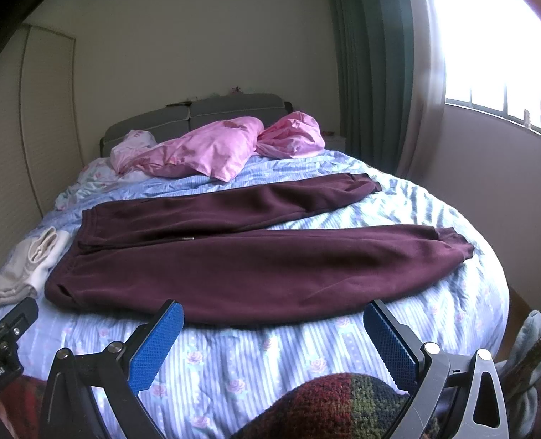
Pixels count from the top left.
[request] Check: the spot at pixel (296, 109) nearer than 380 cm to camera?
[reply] yes
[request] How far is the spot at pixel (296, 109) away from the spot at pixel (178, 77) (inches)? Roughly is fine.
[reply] around 50 in
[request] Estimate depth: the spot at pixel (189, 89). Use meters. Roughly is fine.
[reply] around 1.79 m
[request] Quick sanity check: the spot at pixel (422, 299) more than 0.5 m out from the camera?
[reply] no
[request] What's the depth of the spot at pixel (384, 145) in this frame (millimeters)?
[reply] around 1602 mm
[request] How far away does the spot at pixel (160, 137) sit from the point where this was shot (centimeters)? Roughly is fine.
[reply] around 167 cm
